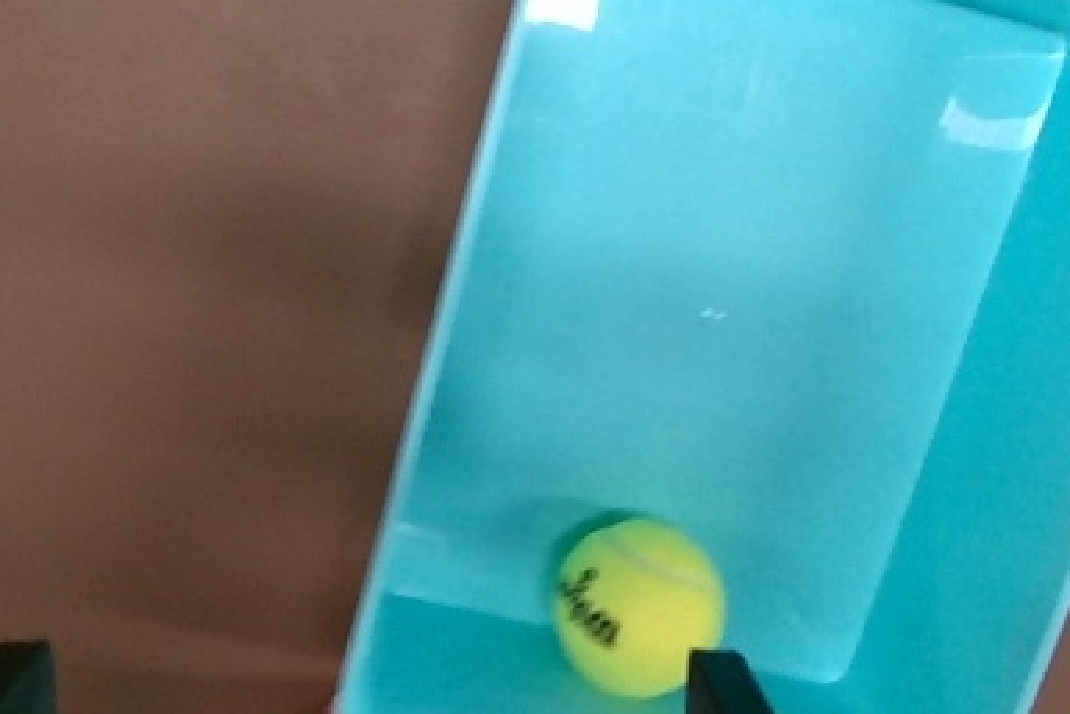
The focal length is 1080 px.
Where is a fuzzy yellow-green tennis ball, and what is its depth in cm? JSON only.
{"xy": [640, 593], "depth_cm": 40.8}
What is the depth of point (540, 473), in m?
0.457
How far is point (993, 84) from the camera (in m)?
0.434
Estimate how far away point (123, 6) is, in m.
0.410
